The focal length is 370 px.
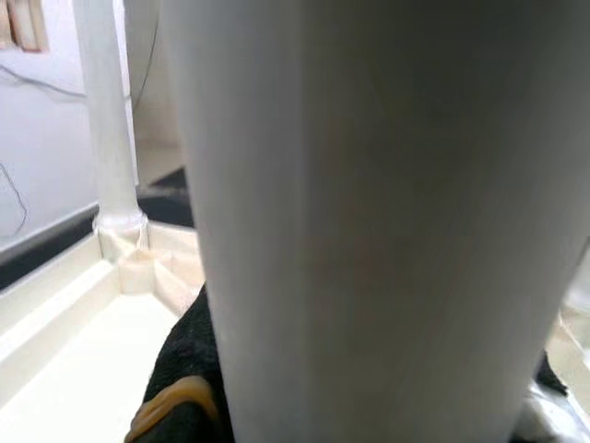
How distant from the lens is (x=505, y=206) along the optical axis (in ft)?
0.158

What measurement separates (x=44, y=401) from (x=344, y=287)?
264 mm

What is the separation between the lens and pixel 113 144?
13.29 inches

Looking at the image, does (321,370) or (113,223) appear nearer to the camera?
(321,370)

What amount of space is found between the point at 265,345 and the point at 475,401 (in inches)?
1.43

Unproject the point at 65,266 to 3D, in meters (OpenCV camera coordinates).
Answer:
(-0.199, 0.043, 0.323)

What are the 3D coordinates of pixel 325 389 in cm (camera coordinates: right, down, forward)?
(0.5, 2.8, 6.1)

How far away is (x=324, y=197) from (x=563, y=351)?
1.168ft

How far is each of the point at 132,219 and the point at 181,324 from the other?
0.327 metres

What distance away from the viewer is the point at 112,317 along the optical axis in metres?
0.308

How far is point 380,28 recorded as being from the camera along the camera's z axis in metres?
0.042

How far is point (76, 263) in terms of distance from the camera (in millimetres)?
333

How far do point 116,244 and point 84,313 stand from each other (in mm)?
79

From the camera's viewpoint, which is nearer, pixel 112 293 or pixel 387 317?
pixel 387 317

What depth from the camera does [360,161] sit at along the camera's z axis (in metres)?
0.047

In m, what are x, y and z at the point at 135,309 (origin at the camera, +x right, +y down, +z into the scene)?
(-0.136, 0.080, 0.319)

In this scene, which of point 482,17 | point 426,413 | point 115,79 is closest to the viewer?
point 482,17

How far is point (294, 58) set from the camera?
4.4cm

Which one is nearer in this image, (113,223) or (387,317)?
(387,317)

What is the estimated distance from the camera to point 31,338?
26.8 cm

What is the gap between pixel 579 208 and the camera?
0.175 ft

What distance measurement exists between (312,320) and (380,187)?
0.074 ft

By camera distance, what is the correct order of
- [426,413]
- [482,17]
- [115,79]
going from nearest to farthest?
[482,17] → [426,413] → [115,79]
